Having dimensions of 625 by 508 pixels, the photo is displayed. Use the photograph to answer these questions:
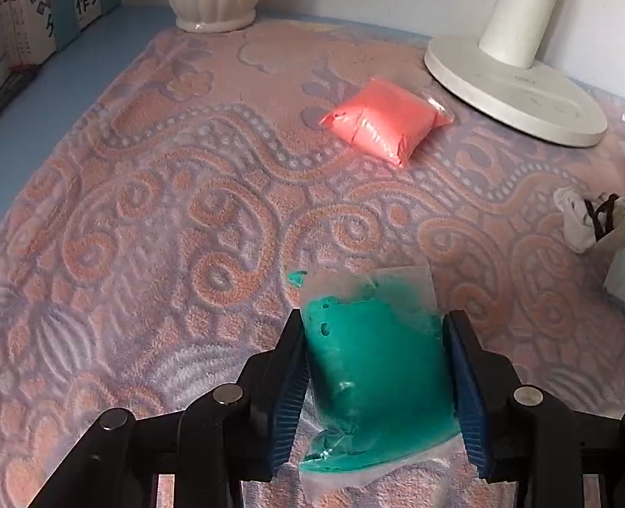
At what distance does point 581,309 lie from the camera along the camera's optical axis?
0.477ft

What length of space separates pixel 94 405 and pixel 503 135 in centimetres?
24.6

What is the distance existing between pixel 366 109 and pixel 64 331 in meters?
0.16

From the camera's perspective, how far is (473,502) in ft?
0.33

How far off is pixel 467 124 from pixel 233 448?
8.38 inches

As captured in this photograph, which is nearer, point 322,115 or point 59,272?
point 59,272

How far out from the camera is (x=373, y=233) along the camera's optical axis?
0.16 meters

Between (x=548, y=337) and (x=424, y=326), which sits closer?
(x=424, y=326)

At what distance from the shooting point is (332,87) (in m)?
0.22

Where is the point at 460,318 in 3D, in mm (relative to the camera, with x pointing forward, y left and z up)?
(105, -41, -19)

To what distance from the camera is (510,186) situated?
18.6 cm

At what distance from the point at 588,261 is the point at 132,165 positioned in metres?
0.23

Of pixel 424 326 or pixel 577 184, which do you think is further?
pixel 577 184

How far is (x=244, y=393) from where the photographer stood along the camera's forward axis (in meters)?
0.08

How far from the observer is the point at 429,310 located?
10.6 centimetres

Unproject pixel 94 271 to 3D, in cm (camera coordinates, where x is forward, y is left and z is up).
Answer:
(13.6, 8.5, -0.8)

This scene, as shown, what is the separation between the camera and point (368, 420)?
9.2 centimetres

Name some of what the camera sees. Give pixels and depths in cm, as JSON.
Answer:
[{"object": "orange-pink putty bag", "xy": [386, 119], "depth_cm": 17.5}, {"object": "green putty bag", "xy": [380, 368], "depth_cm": 9.6}, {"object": "patterned pink cloth", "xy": [137, 240], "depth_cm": 14.6}, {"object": "crumpled sock", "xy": [603, 215], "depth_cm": 14.3}, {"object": "white lamp", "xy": [514, 93], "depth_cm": 21.7}]
